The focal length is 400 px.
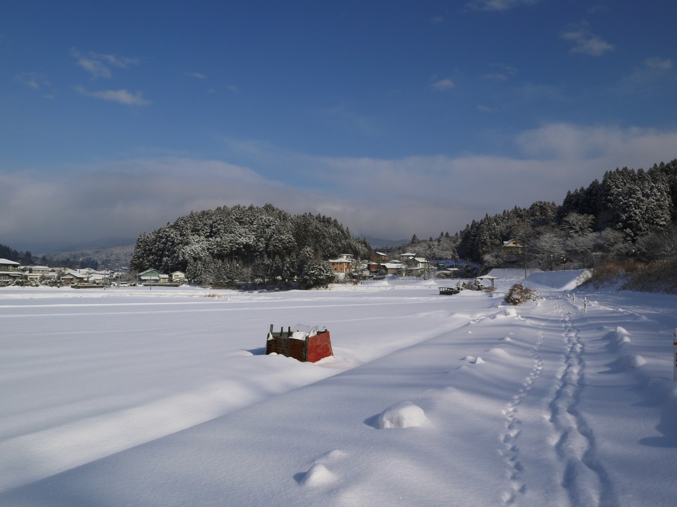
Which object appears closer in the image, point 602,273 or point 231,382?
point 231,382

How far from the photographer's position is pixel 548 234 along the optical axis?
6488cm

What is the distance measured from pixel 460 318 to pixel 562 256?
5181 centimetres

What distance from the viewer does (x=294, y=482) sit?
3510 millimetres

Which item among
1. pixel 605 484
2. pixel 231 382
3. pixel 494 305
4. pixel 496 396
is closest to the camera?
pixel 605 484

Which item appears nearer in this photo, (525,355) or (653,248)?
(525,355)

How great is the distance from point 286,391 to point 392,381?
189 cm

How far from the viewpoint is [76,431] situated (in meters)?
5.04

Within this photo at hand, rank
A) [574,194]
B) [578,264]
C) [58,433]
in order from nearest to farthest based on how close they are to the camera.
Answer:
[58,433]
[578,264]
[574,194]

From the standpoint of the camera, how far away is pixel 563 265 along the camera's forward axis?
206ft

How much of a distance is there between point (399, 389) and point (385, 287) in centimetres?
5557

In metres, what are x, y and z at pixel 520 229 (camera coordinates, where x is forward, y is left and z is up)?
(79.56, -35.97, 4.70)

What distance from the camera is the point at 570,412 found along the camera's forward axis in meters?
5.34

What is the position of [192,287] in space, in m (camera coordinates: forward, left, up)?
(65.81, 23.92, -5.62)

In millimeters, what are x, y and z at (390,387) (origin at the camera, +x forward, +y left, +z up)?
(6688, -862, -2217)

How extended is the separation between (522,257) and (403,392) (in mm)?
71060

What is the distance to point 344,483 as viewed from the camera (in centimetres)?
342

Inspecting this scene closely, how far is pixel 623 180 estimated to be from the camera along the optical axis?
6203cm

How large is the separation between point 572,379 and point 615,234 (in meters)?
59.2

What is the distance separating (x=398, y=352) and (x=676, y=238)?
46.1 meters

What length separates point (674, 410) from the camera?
496 cm

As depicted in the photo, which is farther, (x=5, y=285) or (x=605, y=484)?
(x=5, y=285)

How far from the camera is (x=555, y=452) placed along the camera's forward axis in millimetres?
4152
